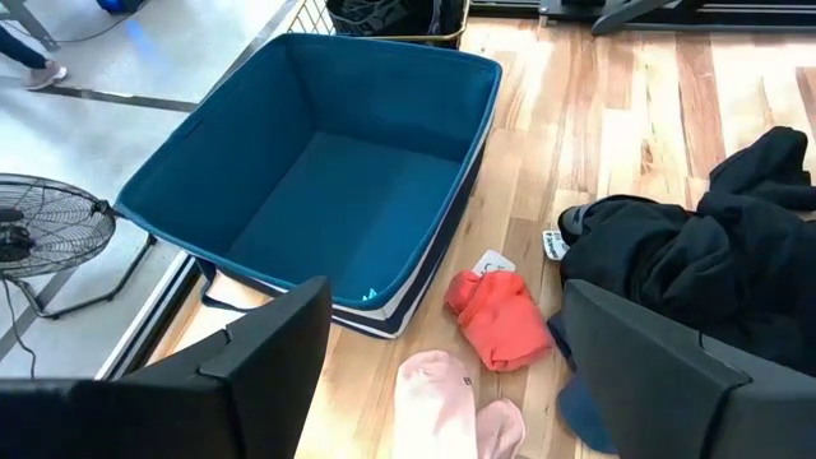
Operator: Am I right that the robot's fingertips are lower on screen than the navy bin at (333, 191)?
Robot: yes
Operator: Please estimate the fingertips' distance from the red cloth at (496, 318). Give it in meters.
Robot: 0.263 meters
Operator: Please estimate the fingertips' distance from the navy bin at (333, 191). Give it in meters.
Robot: 0.432 meters
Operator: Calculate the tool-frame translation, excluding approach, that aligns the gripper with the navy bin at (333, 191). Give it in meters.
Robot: 0.109 meters left, 0.073 meters down
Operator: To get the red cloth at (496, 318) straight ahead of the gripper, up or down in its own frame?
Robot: down
